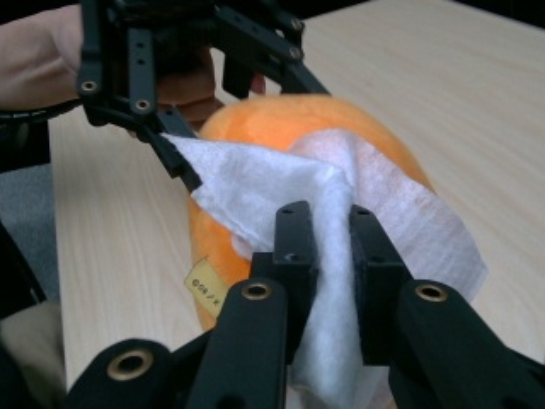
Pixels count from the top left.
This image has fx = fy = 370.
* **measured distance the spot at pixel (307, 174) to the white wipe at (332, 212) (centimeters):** 1.6
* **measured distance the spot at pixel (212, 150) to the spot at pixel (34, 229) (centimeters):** 142.6
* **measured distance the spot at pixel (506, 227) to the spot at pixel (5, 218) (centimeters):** 157.8
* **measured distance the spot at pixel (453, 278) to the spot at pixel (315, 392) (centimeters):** 5.8
